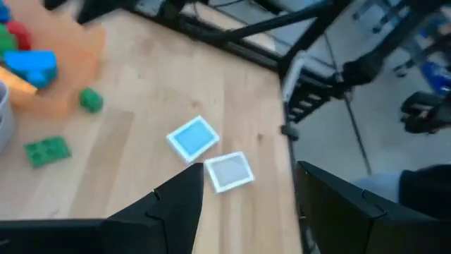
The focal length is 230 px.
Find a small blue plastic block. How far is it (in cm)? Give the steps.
Location: (32, 64)
Edge pixels: (31, 51), (31, 84)
Size in pixels = 84 − 51 = 33 px
Physical size ≈ 5.4 cm
Depth = focal length × physical size / size in pixels = 230 × 5.4 / 33 = 37.6 cm
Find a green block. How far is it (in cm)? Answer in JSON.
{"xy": [46, 151], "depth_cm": 32.2}
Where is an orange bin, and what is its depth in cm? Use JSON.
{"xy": [75, 42], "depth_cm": 44.1}
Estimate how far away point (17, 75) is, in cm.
35.4
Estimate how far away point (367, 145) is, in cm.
237.8
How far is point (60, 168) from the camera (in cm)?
33.8
